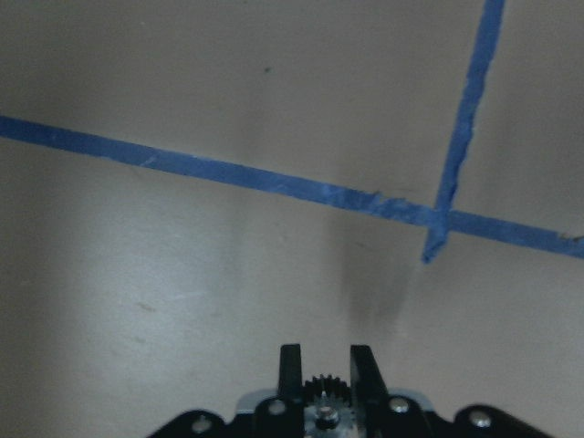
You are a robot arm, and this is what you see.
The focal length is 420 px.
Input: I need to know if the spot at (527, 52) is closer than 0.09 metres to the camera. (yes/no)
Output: no
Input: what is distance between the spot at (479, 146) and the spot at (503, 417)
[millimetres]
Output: about 126 millimetres
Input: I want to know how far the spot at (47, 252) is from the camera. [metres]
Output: about 0.207 metres
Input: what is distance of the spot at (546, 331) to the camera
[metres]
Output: about 0.205 metres
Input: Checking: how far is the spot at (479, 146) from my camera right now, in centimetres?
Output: about 19.5 centimetres
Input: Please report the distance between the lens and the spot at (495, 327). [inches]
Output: about 8.1 inches
